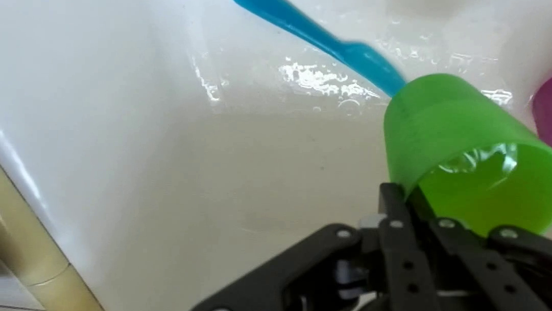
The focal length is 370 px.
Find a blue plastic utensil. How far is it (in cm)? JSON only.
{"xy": [284, 12], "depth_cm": 28.3}
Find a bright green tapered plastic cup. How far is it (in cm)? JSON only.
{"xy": [488, 173], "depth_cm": 20.1}
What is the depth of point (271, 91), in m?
0.332
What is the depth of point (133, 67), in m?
0.278
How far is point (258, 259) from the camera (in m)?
0.425
